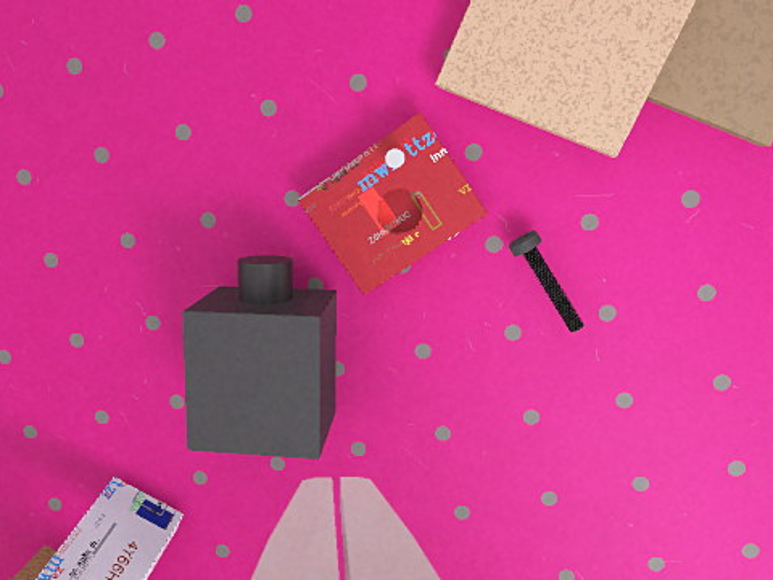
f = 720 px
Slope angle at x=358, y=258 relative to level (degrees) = 0
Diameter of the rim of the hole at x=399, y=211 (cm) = 2.2
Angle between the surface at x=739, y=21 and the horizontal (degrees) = 0
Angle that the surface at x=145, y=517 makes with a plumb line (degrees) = 18
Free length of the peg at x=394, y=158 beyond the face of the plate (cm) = 1.3
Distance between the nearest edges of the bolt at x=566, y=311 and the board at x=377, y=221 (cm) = 1.9
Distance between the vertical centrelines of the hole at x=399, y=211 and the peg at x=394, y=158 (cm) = 2.6
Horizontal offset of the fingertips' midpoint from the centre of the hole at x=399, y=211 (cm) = 0.7
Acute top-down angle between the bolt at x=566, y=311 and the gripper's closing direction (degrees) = 57
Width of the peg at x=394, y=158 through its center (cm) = 0.9
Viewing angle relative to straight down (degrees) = 12
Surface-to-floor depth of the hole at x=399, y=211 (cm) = 0.8
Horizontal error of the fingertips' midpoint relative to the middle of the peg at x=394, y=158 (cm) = 3.2
